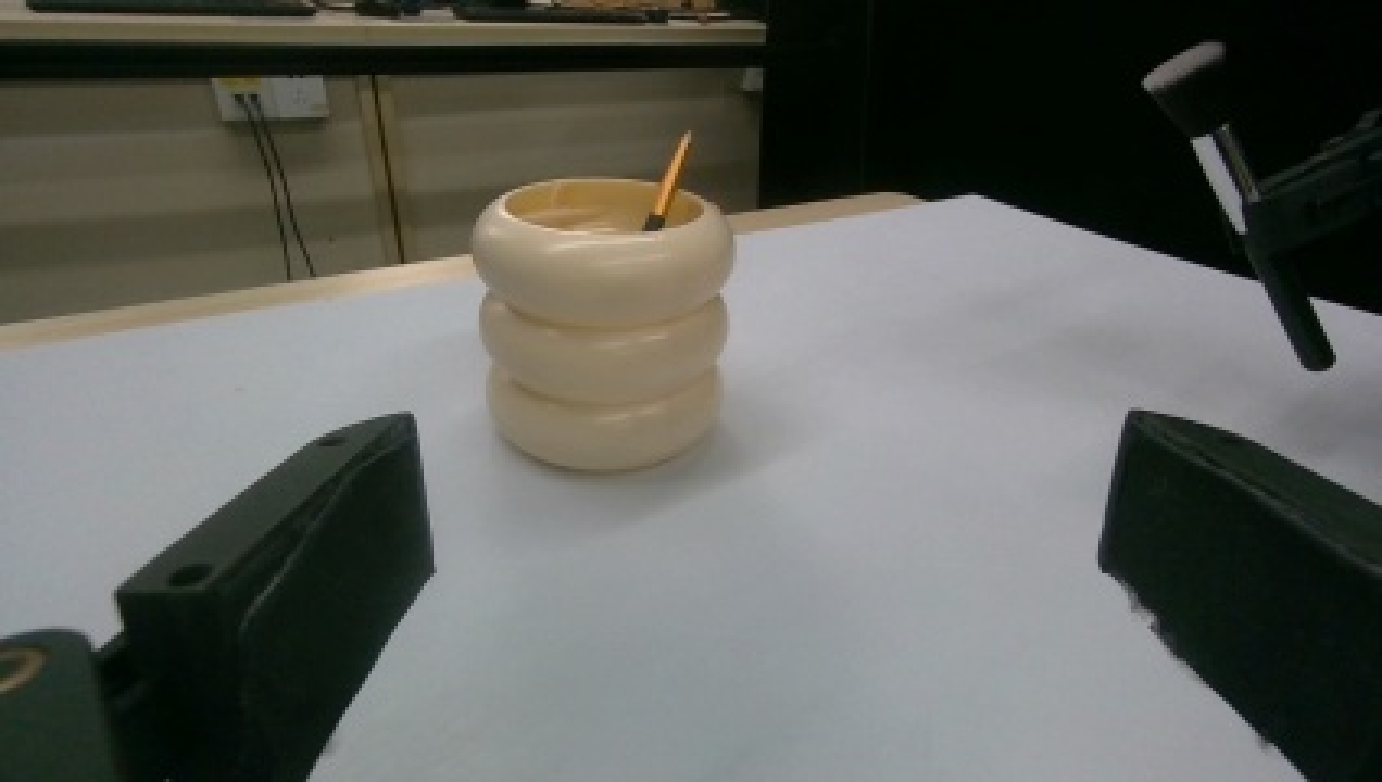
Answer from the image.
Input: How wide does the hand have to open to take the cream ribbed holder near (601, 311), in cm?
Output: 9.6 centimetres
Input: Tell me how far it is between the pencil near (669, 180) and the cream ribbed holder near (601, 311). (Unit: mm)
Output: 79 millimetres
